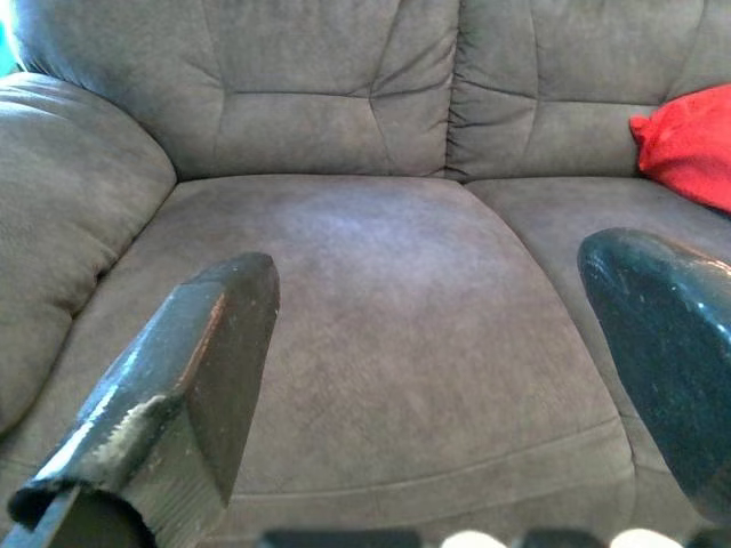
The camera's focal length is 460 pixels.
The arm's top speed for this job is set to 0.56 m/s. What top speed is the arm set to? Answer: 0.56 m/s
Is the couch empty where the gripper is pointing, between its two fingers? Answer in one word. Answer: Yes
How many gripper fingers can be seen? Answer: There are two gripper fingers.
Is the spot at pixel <658, 30> located more distant from the camera compared to the spot at pixel <89, 174>? Answer yes or no. Answer: Yes.
closer one? the spot at pixel <717, 417> / the seat cushion located at <388, 263> Answer: The spot at pixel <717, 417>.
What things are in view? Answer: A grey-brown sofa, a red cushion or cloth, and the dark fingers of a gripper are in view.
